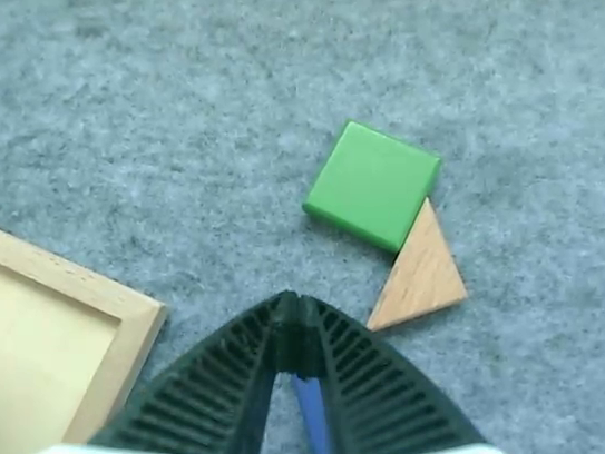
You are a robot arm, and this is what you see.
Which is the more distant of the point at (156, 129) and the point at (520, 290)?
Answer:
point at (156, 129)
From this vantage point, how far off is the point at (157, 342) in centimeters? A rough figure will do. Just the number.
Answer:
17
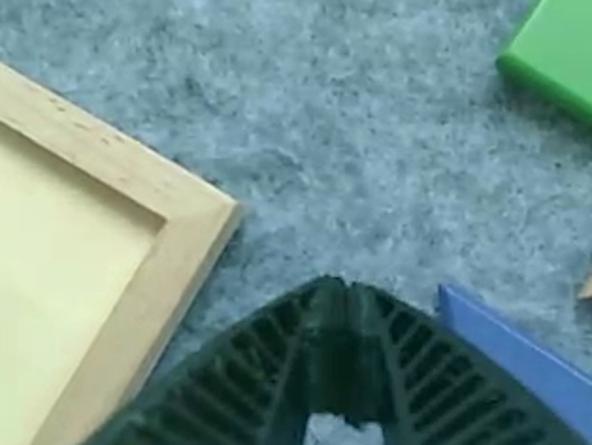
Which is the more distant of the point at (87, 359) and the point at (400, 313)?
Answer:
point at (87, 359)
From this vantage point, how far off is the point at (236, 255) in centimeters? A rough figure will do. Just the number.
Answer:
17
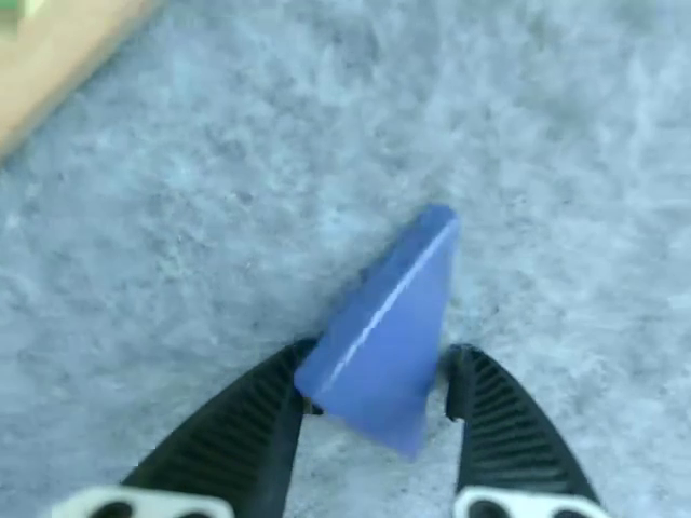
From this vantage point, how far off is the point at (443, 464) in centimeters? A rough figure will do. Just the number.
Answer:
14
